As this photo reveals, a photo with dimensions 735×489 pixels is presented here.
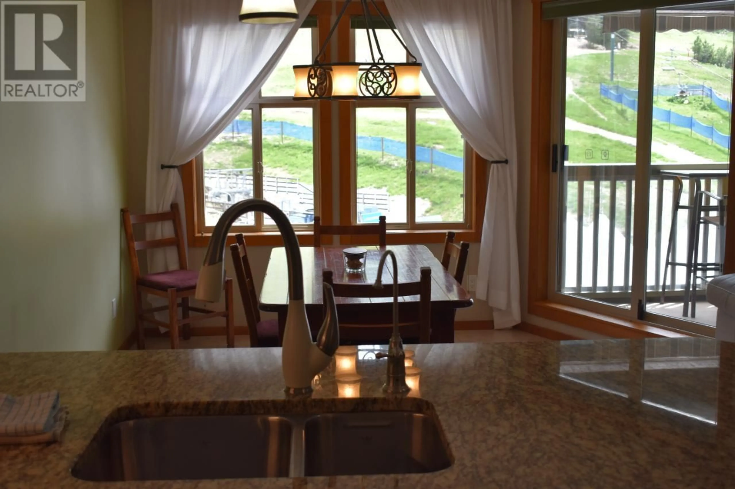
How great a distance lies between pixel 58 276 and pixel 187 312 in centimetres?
138

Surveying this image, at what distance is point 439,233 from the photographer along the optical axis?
544cm

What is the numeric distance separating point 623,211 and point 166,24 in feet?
10.1

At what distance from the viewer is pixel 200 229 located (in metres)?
5.40

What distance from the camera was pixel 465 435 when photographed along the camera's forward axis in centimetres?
140

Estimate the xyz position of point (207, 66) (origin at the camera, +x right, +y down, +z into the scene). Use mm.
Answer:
(-1018, -1134, 5113)

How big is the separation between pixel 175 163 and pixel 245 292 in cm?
193

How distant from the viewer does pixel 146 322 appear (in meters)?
5.31

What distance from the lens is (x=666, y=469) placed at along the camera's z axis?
1257mm

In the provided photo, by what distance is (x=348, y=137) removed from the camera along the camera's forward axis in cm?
533

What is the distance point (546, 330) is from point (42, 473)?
437cm

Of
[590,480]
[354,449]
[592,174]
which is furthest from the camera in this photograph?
[592,174]

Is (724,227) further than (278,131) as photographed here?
No

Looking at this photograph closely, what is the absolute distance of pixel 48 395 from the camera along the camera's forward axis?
58.4 inches

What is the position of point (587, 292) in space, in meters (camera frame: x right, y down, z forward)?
(1.42, 0.31, 5.16)

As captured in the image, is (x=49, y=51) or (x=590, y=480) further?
(x=49, y=51)

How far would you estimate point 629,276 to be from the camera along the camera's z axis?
16.1 ft

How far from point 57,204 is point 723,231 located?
138 inches

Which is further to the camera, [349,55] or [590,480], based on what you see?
[349,55]

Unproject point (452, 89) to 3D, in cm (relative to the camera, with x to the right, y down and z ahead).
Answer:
(55, -101, 520)

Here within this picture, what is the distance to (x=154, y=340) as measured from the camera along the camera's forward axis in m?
5.34

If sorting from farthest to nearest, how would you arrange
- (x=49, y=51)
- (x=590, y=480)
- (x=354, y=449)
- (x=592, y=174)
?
1. (x=592, y=174)
2. (x=49, y=51)
3. (x=354, y=449)
4. (x=590, y=480)

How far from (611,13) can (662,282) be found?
5.36 feet
